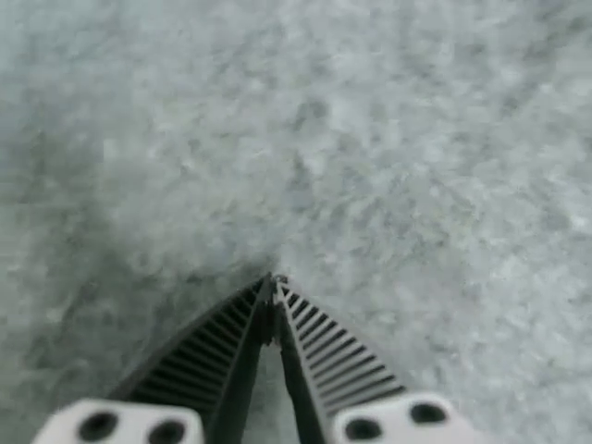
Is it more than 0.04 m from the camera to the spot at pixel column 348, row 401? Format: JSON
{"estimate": true}
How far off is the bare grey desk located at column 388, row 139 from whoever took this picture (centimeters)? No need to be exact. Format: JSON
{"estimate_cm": 13}
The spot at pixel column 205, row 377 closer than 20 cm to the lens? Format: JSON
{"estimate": true}
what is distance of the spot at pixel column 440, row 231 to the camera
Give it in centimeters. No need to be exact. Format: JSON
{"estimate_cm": 12}
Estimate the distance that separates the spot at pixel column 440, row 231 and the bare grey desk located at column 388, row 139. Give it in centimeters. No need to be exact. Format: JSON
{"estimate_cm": 3}
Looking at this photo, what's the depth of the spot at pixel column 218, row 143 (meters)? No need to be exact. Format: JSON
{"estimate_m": 0.14}
